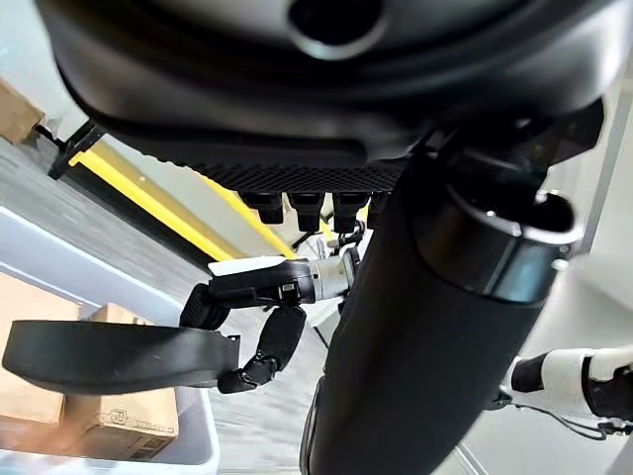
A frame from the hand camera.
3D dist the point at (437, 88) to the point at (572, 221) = 0.04 meters.
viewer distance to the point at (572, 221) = 0.06 meters.
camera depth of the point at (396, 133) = 0.06 meters.
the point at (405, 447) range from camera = 0.09 meters.
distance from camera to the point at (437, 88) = 0.05 meters.
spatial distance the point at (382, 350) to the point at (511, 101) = 0.06 meters.
